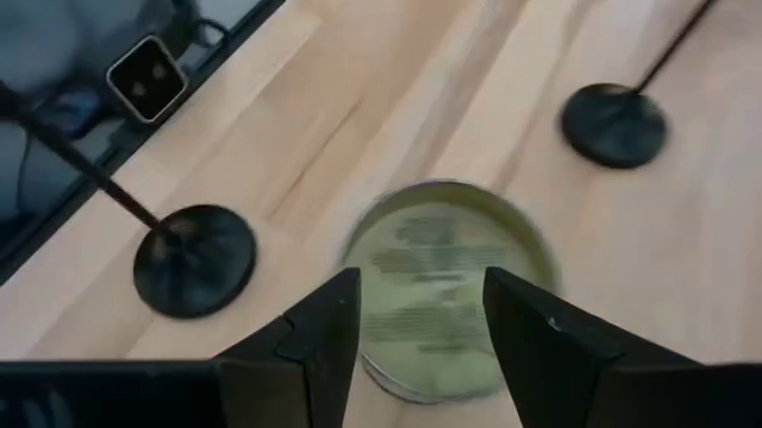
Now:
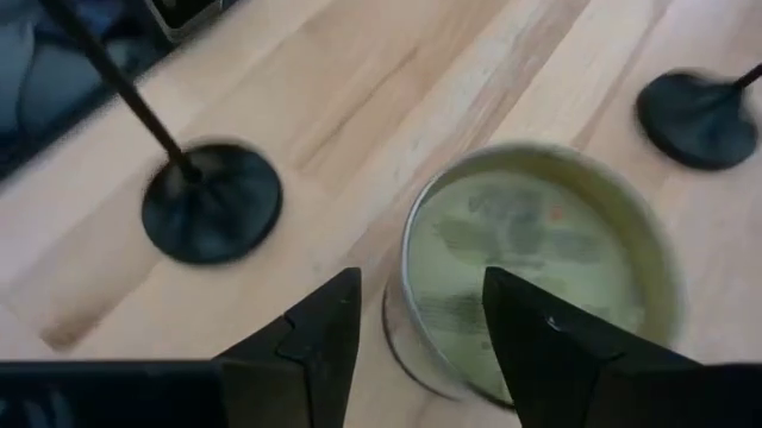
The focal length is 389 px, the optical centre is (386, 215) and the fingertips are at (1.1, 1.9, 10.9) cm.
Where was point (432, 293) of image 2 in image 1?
[371, 313]
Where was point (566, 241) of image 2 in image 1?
[479, 256]
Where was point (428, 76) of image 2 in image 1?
[373, 123]
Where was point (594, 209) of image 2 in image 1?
[499, 226]
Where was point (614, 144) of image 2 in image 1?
[543, 157]
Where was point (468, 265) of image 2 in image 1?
[400, 286]
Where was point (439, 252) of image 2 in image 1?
[376, 277]
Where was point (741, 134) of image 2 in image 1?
[648, 133]
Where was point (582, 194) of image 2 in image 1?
[487, 215]
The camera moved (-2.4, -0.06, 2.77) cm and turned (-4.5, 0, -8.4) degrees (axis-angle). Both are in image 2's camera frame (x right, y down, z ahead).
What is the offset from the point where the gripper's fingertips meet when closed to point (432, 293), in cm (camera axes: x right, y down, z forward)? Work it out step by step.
Same point in image 1: (371, 313)
Lens distortion: small
Corrected for the turn = (371, 313) rotated by (4.5, 0, 8.4) degrees = (360, 278)
Shift in x = 360 − 432 = -72 px
Pixels from centre = 360 − 386 = -26 px
Depth = (focal length × move right − pixels from centre × move ahead) / shift = (389 × (-2.4) − (-26) × 2.77) / (-72) = (-933.6 − (-72.02)) / (-72) = -861.58 / (-72) = 12.0 cm
Right of the camera = (x − centre x) × depth / focal length = (432 − 386) × 12.0 / 389 = 1.4 cm
Down from the camera = (y − centre y) × depth / focal length = (293 − 215) × 12.0 / 389 = 2.4 cm
From the fingertips = (right, down, depth) − fingertips = (1.4, 2.4, 12.0) − (1.1, 1.9, 10.9) = (0.3, 0.5, 1.1) cm
Between the fingers? maybe
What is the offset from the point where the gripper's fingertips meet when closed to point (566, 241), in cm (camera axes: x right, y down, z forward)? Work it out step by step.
Same point in image 1: (479, 256)
Lens distortion: small
Corrected for the turn = (479, 256) rotated by (4.5, 0, 8.4) degrees = (474, 238)
Shift in x = 474 − 566 = -92 px
Pixels from centre = 474 − 386 = 88 px
Depth = (focal length × move right − pixels from centre × move ahead) / shift = (389 × (-2.4) − 88 × 2.77) / (-92) = (-933.6 − 243.76) / (-92) = -1177.36 / (-92) = 12.8 cm
Right of the camera = (x − centre x) × depth / focal length = (566 − 386) × 12.8 / 389 = 5.9 cm
Down from the camera = (y − centre y) × depth / focal length = (241 − 215) × 12.8 / 389 = 0.9 cm
From the fingertips = (right, down, depth) − fingertips = (5.9, 0.9, 12.8) − (1.1, 1.9, 10.9) = (4.8, -1.0, 1.9) cm
Between the fingers? no
